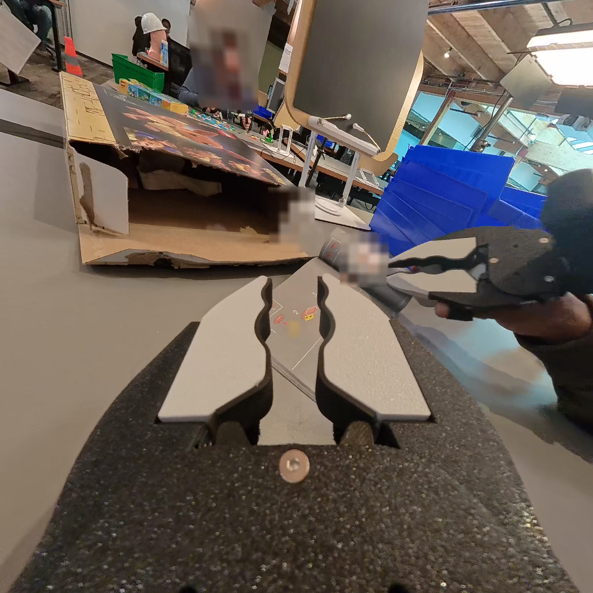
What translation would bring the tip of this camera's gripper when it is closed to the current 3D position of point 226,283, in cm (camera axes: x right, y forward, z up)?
(-7.3, 11.7, 0.4)

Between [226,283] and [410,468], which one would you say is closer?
[410,468]

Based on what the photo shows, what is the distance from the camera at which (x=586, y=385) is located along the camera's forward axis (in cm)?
24.7

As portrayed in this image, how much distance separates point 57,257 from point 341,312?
239 millimetres

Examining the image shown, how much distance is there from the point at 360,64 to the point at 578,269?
1.851 ft

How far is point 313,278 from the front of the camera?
0.304 meters

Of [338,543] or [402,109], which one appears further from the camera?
[402,109]

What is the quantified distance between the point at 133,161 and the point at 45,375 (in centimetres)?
32.2

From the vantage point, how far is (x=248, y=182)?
0.441 m

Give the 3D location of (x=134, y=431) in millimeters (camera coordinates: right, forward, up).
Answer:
(-39, 59, -32)

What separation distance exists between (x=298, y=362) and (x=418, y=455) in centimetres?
16.4

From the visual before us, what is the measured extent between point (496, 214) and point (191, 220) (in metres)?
0.448

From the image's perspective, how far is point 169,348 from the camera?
8.3 cm

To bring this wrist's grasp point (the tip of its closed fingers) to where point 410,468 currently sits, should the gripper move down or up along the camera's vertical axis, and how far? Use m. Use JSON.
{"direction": "down", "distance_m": 0.044}

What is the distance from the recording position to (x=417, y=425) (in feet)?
0.200

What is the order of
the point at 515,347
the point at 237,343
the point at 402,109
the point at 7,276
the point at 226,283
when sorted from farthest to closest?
1. the point at 402,109
2. the point at 515,347
3. the point at 226,283
4. the point at 7,276
5. the point at 237,343

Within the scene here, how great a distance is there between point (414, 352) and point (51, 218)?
321mm

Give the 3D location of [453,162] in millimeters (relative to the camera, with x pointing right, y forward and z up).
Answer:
(280, 445, 239)

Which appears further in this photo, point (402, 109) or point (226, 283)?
point (402, 109)

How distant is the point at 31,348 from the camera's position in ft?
0.481

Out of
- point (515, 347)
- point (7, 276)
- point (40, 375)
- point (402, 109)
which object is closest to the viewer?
point (40, 375)

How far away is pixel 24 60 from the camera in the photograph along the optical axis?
2.571 metres

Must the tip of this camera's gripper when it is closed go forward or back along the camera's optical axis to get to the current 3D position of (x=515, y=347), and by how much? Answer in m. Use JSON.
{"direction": "forward", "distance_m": 0.289}

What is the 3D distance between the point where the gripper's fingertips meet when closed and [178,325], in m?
0.113

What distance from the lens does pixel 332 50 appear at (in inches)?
18.70

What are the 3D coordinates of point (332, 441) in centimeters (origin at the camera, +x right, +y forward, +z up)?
(2.5, 17.6, -10.3)

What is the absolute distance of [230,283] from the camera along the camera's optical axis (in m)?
0.264
